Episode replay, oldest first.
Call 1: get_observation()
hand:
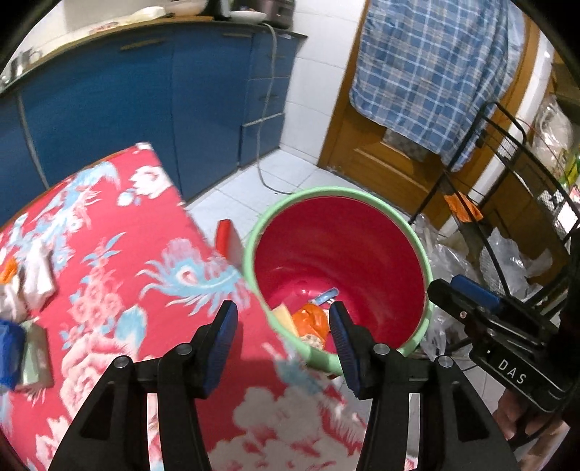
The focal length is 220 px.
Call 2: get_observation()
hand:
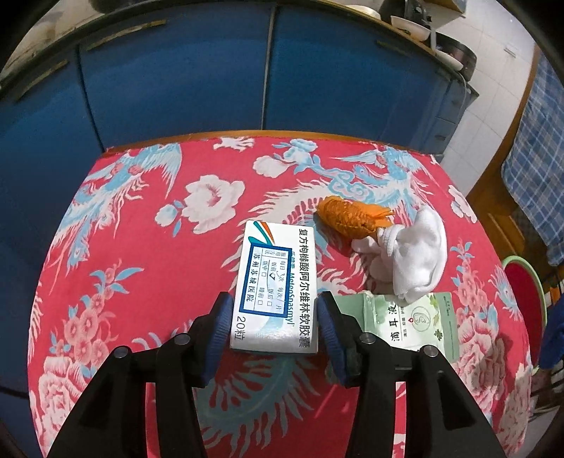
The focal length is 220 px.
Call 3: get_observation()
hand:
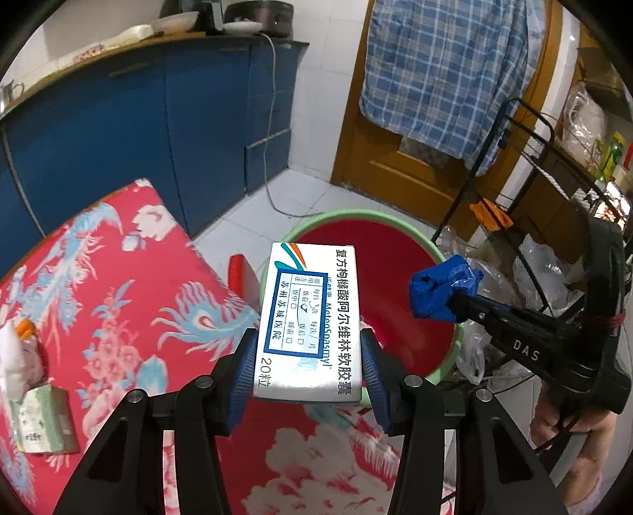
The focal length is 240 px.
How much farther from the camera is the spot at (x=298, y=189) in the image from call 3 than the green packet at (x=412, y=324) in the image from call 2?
115.0 centimeters
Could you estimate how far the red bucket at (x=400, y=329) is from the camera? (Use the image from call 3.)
40.9 centimeters
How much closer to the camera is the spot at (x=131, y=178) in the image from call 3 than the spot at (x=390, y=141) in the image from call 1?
47.9 centimeters
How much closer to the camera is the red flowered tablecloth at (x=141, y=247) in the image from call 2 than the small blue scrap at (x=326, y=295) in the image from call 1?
30.8 centimeters
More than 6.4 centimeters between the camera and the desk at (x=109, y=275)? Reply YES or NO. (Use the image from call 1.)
YES
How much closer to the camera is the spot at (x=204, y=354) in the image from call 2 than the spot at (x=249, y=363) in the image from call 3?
2.6 centimeters
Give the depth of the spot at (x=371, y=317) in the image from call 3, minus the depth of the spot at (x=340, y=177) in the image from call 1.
-83.3 centimeters
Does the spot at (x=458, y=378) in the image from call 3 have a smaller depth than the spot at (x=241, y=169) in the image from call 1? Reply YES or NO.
YES
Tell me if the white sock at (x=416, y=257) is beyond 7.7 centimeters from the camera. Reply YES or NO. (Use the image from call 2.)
YES
